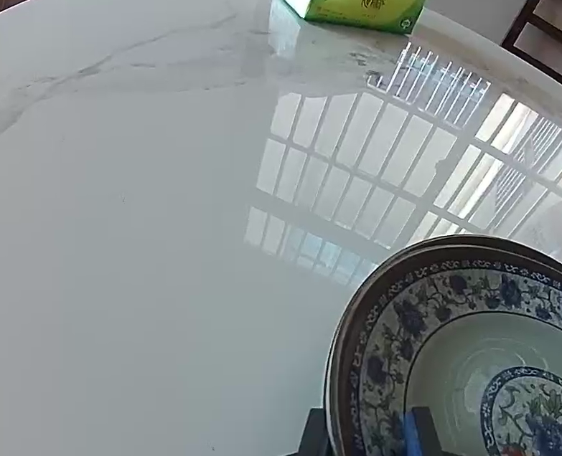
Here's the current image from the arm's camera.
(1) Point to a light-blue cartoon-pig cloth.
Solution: not visible
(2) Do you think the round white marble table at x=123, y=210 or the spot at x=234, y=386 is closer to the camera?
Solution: the spot at x=234, y=386
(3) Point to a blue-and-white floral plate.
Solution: x=546, y=423
